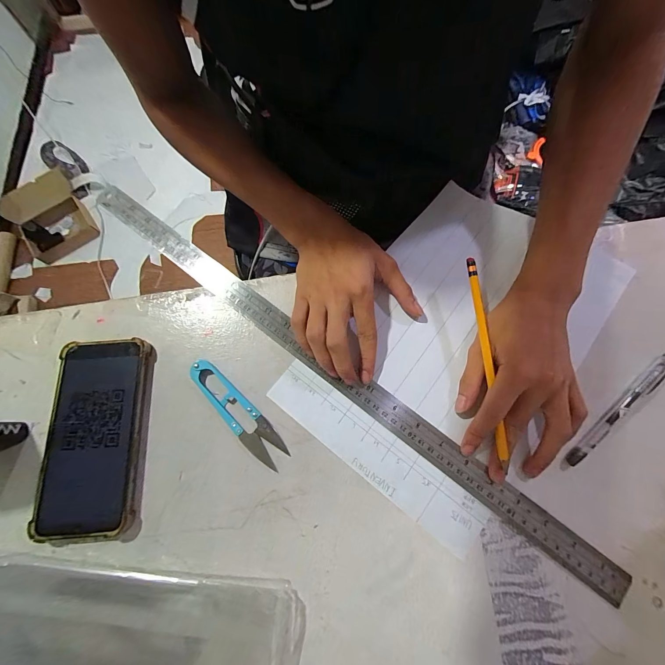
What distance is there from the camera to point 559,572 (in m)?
0.243

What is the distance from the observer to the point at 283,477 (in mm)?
267

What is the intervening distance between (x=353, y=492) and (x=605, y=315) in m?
0.299

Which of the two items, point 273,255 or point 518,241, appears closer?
point 518,241

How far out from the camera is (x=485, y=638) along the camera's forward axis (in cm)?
23.4

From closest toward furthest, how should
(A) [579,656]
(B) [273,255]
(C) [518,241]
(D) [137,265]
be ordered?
(A) [579,656] → (C) [518,241] → (B) [273,255] → (D) [137,265]

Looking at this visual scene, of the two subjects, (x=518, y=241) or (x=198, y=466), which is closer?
(x=198, y=466)

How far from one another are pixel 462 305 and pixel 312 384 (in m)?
0.169

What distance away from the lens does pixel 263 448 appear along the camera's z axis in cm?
27.2

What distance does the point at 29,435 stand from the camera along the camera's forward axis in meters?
0.274

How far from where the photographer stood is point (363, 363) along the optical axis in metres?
0.279

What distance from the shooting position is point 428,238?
1.088ft

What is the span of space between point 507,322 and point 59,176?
6.396 ft

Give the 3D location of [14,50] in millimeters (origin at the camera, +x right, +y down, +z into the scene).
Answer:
(-1473, -1307, 1401)

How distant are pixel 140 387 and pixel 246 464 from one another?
0.400 ft

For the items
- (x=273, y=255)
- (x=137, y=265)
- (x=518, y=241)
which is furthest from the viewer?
(x=137, y=265)

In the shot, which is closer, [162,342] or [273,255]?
[162,342]

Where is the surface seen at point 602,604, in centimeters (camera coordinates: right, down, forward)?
(21.3, 21.4, 23.8)

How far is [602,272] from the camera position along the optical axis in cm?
31.3

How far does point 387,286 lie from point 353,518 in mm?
212

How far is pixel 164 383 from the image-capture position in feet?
0.950

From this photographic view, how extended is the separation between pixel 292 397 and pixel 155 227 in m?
0.242

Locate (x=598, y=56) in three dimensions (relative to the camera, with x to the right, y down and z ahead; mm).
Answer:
(218, -226, 247)
